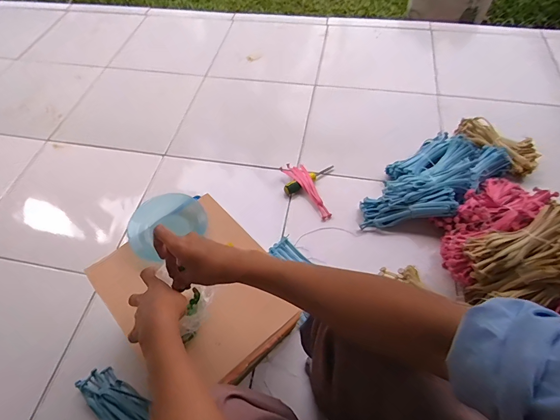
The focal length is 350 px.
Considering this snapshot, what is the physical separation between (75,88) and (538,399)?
147.9cm

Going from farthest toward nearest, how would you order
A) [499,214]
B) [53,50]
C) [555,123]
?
1. [53,50]
2. [555,123]
3. [499,214]

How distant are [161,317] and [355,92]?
1008 millimetres

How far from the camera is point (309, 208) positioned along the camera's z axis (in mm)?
899

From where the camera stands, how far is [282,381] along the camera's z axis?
0.670 meters

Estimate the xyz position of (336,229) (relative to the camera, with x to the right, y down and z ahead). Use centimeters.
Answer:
(13.6, 4.9, 85.8)

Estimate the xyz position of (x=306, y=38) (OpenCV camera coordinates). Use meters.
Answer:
(0.102, -0.676, 1.402)

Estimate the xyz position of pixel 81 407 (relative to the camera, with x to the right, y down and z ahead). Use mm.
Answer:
(-384, 382, 662)

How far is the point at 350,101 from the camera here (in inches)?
46.66

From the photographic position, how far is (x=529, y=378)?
0.726ft

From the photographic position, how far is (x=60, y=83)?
1.221 m

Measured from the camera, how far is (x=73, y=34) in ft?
4.834

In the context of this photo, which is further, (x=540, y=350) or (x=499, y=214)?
(x=499, y=214)

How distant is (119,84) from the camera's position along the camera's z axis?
1248 mm

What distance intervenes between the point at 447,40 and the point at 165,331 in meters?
1.478

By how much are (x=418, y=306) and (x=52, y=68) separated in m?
1.403

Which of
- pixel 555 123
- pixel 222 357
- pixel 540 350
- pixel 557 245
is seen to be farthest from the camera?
pixel 555 123

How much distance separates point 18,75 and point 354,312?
4.474ft

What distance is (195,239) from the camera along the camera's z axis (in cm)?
40.8

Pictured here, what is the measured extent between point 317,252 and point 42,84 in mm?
1117

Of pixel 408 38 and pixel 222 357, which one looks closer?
pixel 222 357

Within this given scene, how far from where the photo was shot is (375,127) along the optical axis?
119.9 centimetres
